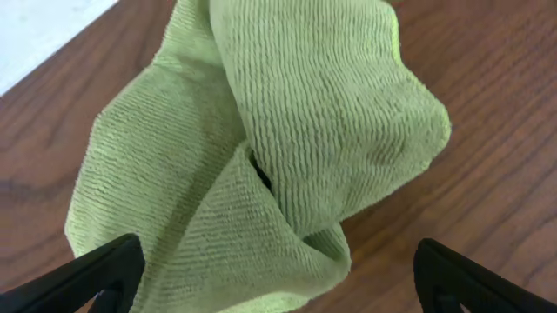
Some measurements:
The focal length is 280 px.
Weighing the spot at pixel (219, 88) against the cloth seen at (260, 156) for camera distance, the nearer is the cloth seen at (260, 156).
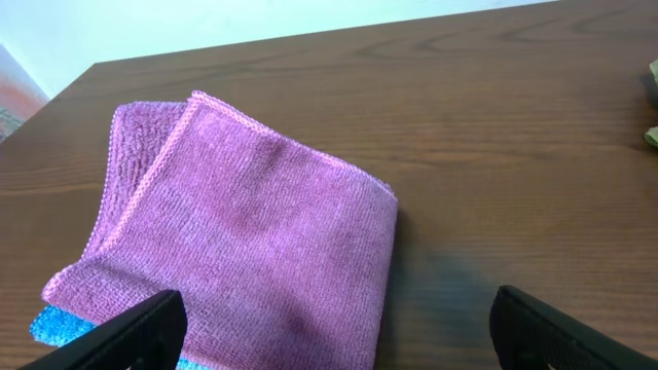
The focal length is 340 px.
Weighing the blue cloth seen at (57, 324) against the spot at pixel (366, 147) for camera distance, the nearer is the blue cloth seen at (57, 324).
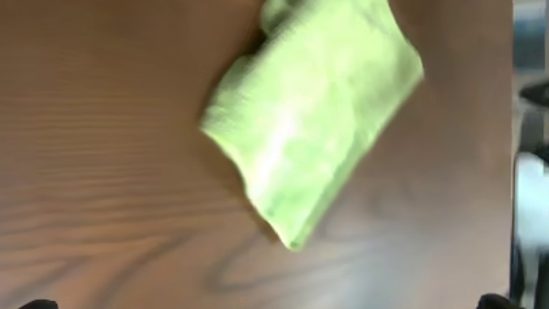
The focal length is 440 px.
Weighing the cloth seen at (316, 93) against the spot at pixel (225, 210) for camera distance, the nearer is the spot at pixel (225, 210).
